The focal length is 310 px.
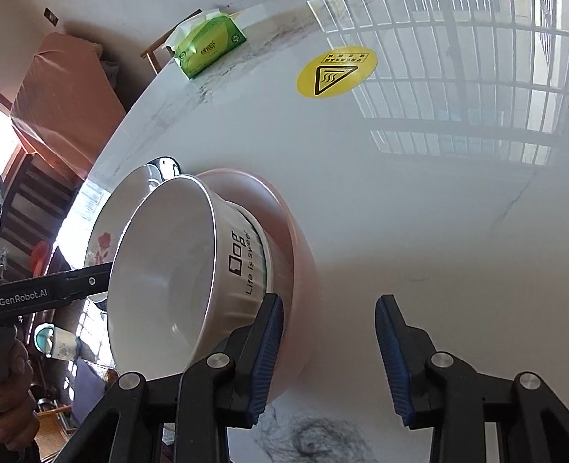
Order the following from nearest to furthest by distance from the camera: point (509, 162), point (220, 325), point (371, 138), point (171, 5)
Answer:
point (220, 325) → point (509, 162) → point (371, 138) → point (171, 5)

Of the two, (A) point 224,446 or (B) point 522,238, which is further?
(B) point 522,238

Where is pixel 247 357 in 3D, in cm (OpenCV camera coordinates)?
(-1.1, 3.6, 8.1)

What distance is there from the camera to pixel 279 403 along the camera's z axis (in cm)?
17.8

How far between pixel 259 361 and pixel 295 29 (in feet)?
1.562

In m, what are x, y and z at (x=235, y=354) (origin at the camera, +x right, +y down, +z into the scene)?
(-0.016, 0.037, 0.086)

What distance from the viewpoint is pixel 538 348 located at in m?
0.112

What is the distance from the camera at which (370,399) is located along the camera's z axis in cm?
15.2

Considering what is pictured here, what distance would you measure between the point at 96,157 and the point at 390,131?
7.287ft

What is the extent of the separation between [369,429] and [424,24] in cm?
39.6

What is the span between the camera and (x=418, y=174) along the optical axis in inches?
7.69

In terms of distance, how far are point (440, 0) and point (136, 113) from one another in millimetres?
633

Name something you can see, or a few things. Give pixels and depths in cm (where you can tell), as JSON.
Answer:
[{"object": "pink bowl", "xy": [297, 265]}, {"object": "white bowl", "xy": [230, 265], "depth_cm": 11.0}]

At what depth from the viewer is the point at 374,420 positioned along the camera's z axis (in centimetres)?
14.5

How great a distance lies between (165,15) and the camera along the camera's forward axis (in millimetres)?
1277

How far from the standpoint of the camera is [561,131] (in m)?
0.145

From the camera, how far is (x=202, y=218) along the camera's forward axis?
0.160 meters

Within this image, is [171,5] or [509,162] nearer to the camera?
[509,162]
